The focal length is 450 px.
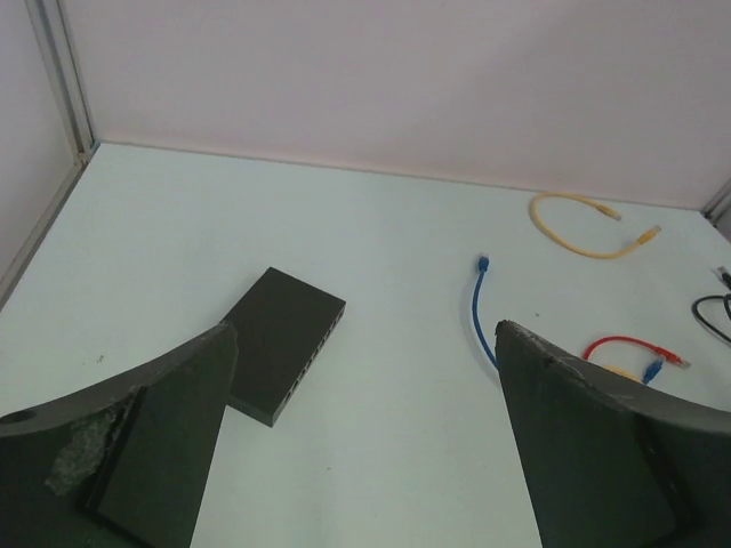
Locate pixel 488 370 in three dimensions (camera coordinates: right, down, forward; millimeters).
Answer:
(137, 107, 512)

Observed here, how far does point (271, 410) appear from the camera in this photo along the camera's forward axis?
40.4 cm

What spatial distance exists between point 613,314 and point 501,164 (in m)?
0.322

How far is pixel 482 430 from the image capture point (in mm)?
457

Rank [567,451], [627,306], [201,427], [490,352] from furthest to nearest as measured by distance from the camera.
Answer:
[627,306] → [490,352] → [201,427] → [567,451]

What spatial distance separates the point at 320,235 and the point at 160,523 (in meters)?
0.530

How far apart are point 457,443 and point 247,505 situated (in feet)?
0.669

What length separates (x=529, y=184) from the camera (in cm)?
82.8

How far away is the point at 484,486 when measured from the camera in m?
0.416

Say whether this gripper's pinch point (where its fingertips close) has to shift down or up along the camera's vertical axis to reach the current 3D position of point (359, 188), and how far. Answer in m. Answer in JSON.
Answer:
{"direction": "up", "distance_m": 0.158}

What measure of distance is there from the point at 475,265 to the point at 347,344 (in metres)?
0.242

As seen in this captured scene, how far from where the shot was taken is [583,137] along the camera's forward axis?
771 mm

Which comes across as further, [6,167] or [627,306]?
[627,306]

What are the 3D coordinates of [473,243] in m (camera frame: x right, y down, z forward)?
(0.156, -0.051, 0.670)

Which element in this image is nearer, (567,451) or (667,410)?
(667,410)

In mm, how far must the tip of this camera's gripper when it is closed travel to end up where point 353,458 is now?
300

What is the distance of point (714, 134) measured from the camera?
79.7cm

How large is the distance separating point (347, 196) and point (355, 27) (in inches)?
9.17

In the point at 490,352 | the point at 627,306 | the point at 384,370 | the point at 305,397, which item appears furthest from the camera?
the point at 627,306

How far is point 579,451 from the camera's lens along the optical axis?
9.0cm

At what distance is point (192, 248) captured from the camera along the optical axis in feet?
1.805

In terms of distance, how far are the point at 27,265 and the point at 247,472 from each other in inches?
13.70

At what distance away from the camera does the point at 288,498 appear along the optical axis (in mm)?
375

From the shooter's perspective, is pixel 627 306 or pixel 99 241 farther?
pixel 627 306

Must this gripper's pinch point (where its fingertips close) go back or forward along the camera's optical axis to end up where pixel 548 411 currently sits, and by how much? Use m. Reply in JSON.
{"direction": "back", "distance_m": 0.044}

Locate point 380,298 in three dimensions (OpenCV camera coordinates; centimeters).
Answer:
(1.4, 2.6, 55.6)

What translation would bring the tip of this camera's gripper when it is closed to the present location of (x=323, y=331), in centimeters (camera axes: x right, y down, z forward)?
(-4.7, 4.0, 32.6)
